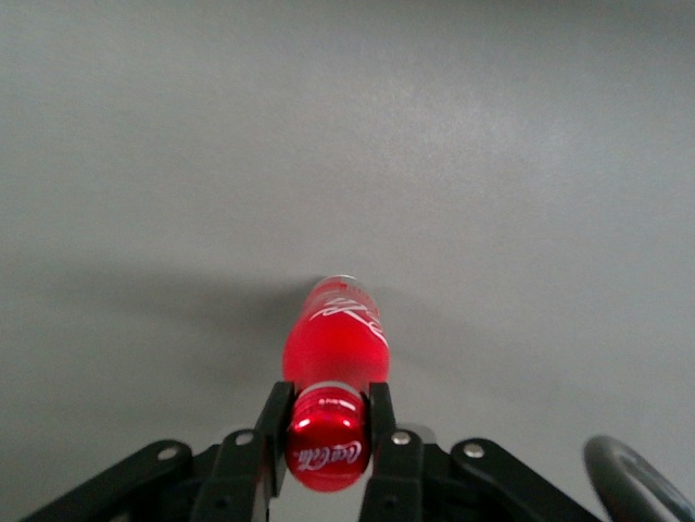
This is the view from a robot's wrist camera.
red cap pixel: (326, 449)
distance from camera to the bottle (centimetres): 17
measured depth of the spot at (257, 172) (centimetres): 30
the spot at (256, 276) camera depth (centimetres): 31
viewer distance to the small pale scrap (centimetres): can't see any small pale scrap
